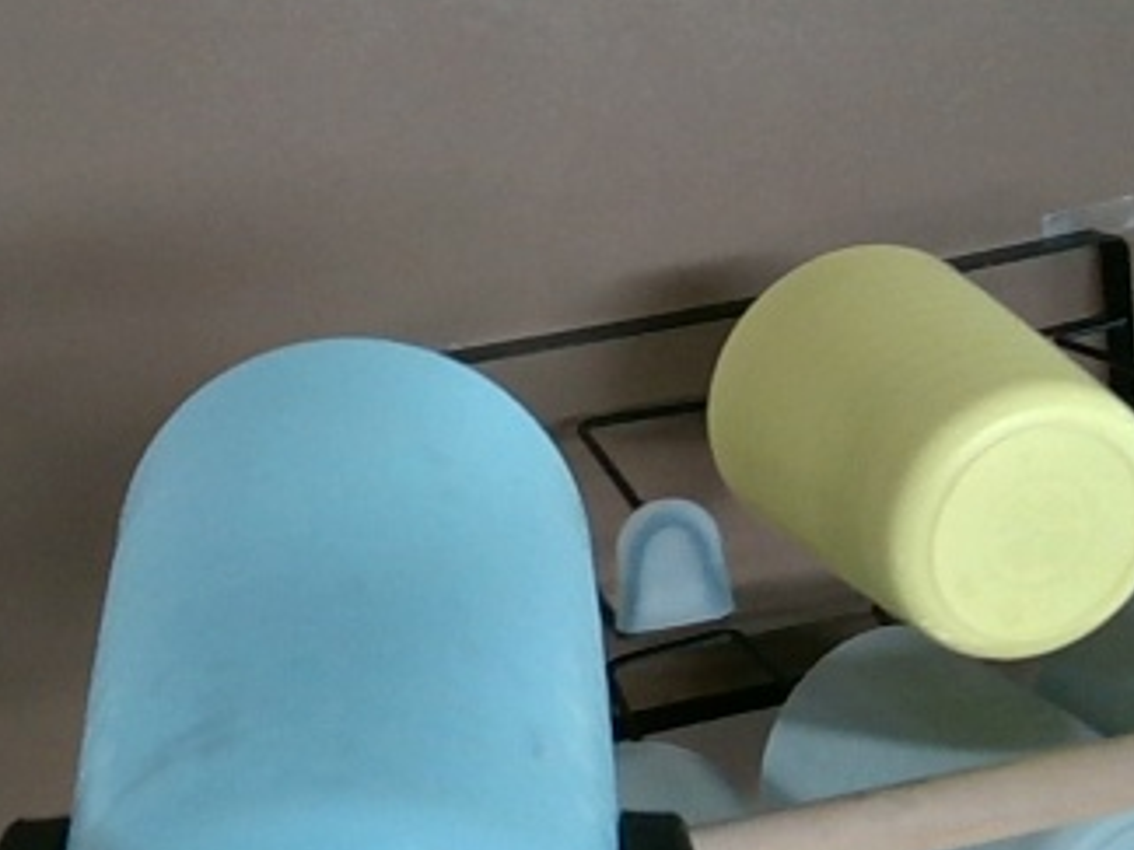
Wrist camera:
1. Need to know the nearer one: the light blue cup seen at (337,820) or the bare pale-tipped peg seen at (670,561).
The light blue cup.
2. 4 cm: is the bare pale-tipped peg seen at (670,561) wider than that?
No.
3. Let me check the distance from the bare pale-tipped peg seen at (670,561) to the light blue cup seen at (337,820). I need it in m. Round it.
~0.14 m.
